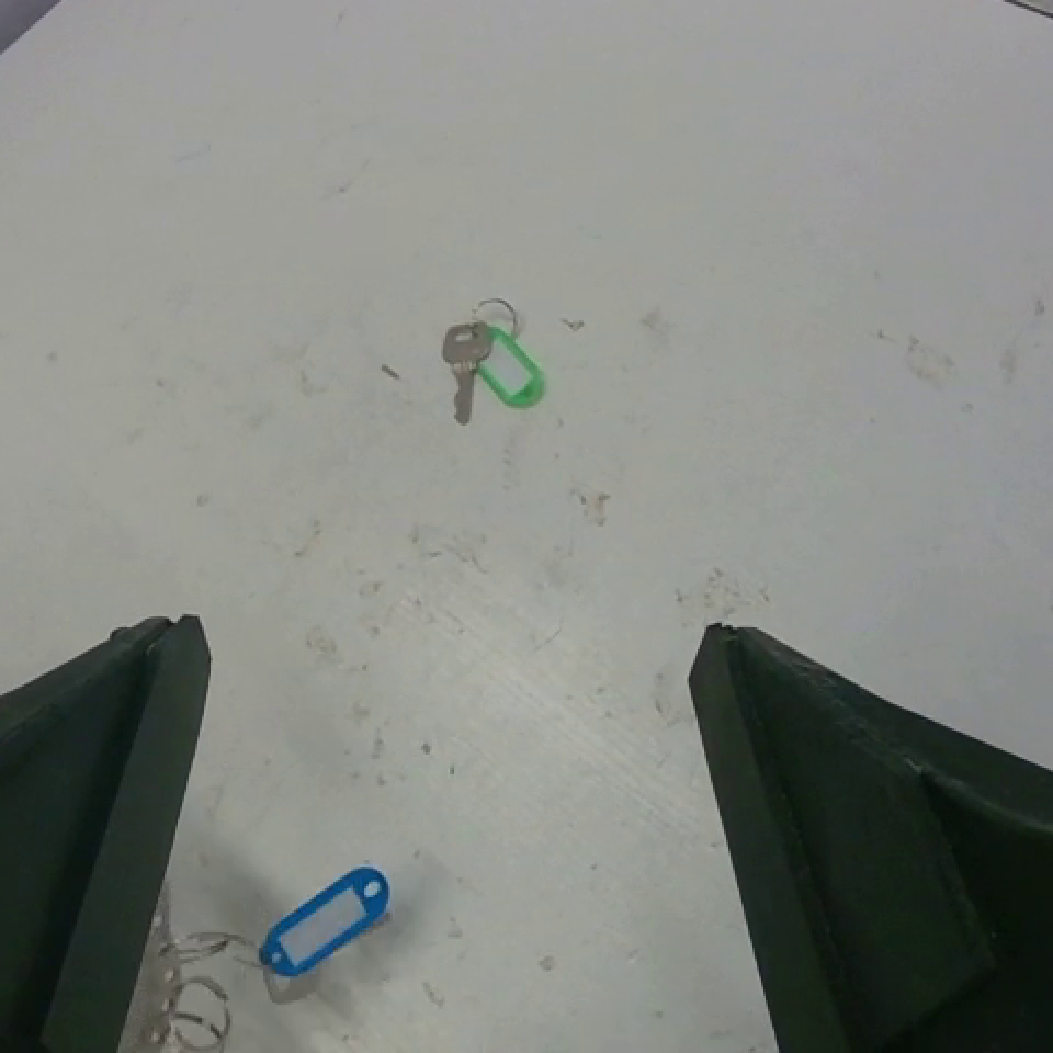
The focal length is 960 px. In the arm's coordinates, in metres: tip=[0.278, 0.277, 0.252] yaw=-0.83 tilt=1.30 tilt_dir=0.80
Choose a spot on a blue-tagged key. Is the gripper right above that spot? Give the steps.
Blue-tagged key: pixel (341, 911)
Spot straight below the gripper: (584, 828)
Error right in the picture: about -0.084 m
Error up in the picture: about -0.032 m
Picture right, in the arm's axes = (cos(yaw), sin(yaw)) = (cos(-0.83), sin(-0.83)) = (0.675, -0.738)
Picture up, in the arm's axes = (-sin(yaw), cos(yaw)) = (0.738, 0.675)
Move = error right * picture right + error up * picture up = -0.084 * (0.675, -0.738) + (-0.032) * (0.738, 0.675) = (-0.080, 0.040) m
Target = tip + move = (0.278, 0.277) + (-0.080, 0.040) = (0.198, 0.317) m
Length of the move = sqrt((-0.080)^2 + 0.040^2) = 0.089 m
Lined up (within 0.02 m)? 0.089 >= 0.02, so no
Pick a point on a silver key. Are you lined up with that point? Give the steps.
Silver key: pixel (470, 338)
Spot straight below the gripper: (584, 828)
Error right in the picture: about -0.044 m
Error up in the picture: about 0.231 m
Picture right, in the arm's axes = (cos(yaw), sin(yaw)) = (cos(-0.83), sin(-0.83)) = (0.675, -0.738)
Picture up, in the arm's axes = (-sin(yaw), cos(yaw)) = (0.738, 0.675)
Move = error right * picture right + error up * picture up = -0.044 * (0.675, -0.738) + 0.231 * (0.738, 0.675) = (0.141, 0.188) m
Target = tip + move = (0.278, 0.277) + (0.141, 0.188) = (0.419, 0.465) m
Length of the move = sqrt(0.141^2 + 0.188^2) = 0.235 m
Lined up (within 0.02 m)? 0.235 >= 0.02, so no
